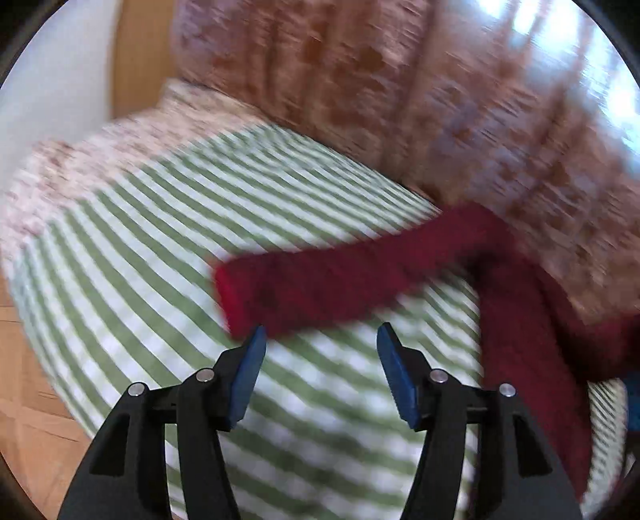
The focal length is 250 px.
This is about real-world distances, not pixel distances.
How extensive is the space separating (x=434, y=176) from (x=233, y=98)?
1.767ft

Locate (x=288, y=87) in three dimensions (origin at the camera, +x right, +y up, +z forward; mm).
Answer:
(-66, 384, 418)

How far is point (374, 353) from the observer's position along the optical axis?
0.212m

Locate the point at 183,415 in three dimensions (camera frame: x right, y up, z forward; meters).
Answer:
(-0.041, -0.044, 0.055)

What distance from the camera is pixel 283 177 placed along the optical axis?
390 millimetres

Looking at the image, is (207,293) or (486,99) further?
(486,99)

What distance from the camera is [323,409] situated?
0.167 meters

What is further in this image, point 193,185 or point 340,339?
point 193,185

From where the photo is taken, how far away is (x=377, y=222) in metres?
0.369

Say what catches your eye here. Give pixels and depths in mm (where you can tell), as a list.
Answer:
- brown patterned curtain (440,100): 303 mm
- dark red patterned garment (360,276)
- green-and-white checked cloth (160,240): 236 mm
- floral fabric (80,160)

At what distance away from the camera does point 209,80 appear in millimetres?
472

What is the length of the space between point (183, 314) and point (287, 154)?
0.380 m

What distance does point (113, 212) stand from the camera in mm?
237

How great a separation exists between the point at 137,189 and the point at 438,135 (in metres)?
0.513

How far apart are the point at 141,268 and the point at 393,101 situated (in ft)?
1.538

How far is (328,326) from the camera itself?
22.3 cm

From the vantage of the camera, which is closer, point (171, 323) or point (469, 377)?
point (171, 323)

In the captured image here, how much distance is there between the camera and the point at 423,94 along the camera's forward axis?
31.4 cm
